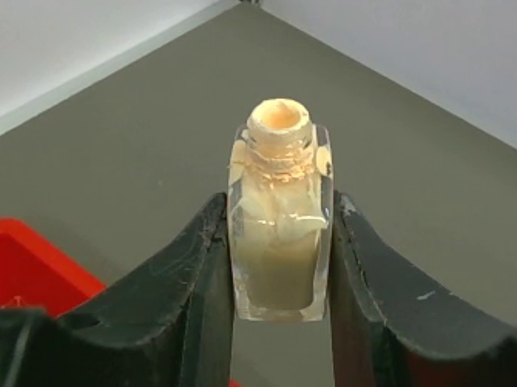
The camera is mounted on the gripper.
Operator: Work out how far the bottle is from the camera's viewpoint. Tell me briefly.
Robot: Close to 11.3cm.
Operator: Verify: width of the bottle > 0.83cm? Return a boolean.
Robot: true
